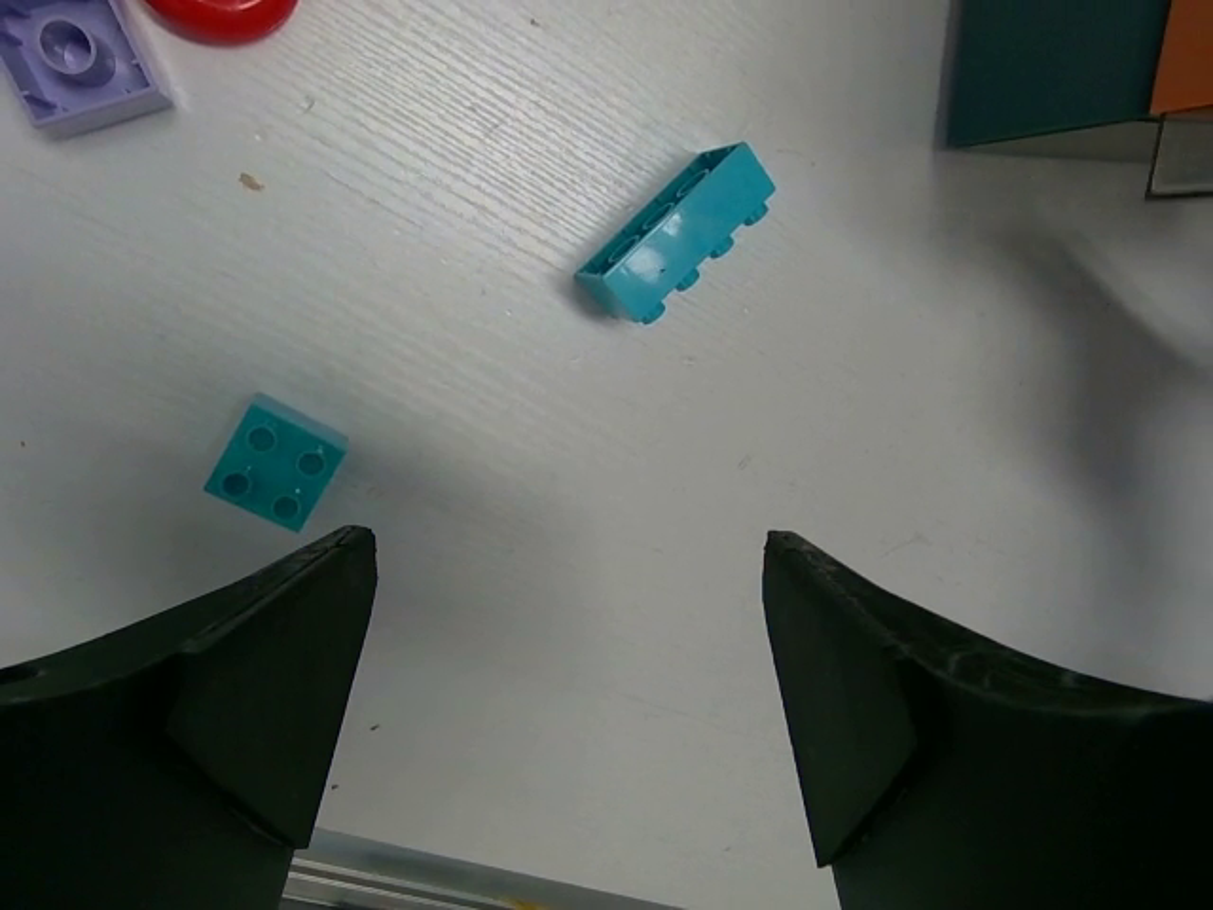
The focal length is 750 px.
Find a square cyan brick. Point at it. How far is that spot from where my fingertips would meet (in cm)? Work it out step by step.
Where the fingertips would meet: pixel (565, 546), depth ~ 14.9 cm
Square cyan brick: pixel (275, 469), depth ~ 22.8 cm
Ahead = object depth - fingertip depth = 22.8 - 14.9 = 7.9 cm
Right of the fingertips ~ -9.2 cm
Down from the fingertips ~ -1.5 cm
Straight-line distance = sqrt(ahead**2 + right**2 + down**2) = sqrt(7.9**2 + (-9.2)**2 + (-1.5)**2) = 12.2 cm
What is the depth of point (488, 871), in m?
0.316
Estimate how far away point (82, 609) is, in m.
0.242
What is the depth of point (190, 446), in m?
0.238
